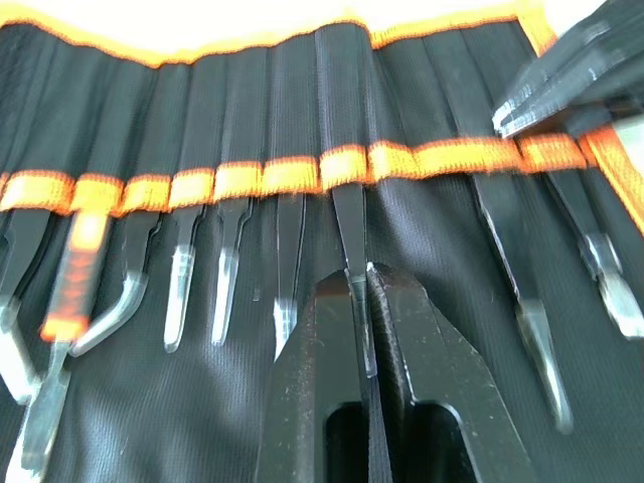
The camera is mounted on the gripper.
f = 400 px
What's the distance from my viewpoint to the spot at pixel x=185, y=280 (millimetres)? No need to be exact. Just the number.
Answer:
109
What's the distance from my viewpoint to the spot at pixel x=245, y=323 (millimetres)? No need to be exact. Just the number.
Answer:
103
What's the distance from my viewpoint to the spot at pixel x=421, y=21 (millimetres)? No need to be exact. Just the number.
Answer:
144
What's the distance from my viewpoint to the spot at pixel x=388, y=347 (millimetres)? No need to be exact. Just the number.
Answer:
70
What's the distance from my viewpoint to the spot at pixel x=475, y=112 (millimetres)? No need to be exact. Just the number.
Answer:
123
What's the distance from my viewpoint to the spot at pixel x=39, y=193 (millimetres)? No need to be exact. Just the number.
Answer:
113
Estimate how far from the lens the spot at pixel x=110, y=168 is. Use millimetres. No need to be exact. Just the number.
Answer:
123
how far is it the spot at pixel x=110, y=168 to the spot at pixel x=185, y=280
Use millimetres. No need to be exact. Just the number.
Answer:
46
